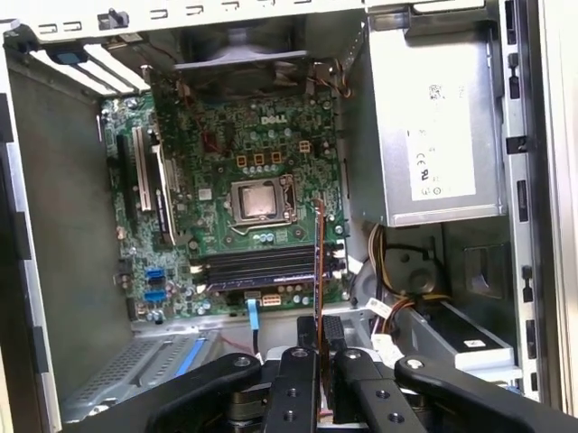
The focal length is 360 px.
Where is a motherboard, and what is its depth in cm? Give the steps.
Pixel: (218, 184)
Edge pixels: (114, 203), (340, 184)
Span in the image = sqrt((340 - 114)**2 + (203 - 184)**2) = 227 px
True span ~ 24.2 cm
Depth = focal length * true span / span in the image = 360 * 24.2 / 227 = 38.4 cm
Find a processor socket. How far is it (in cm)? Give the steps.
Pixel: (262, 200)
Edge pixels: (231, 203), (294, 198)
Span in the image = sqrt((294 - 231)**2 + (203 - 198)**2) = 63 px
True span ~ 6.7 cm
Depth = focal length * true span / span in the image = 360 * 6.7 / 63 = 38.3 cm
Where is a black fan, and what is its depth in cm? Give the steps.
Pixel: (256, 59)
Edge pixels: (176, 68), (306, 53)
Span in the image = sqrt((306 - 176)**2 + (68 - 53)**2) = 131 px
True span ~ 8.6 cm
Depth = focal length * true span / span in the image = 360 * 8.6 / 131 = 23.6 cm
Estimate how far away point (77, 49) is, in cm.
24.0
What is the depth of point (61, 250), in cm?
29.4
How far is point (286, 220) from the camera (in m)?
0.378
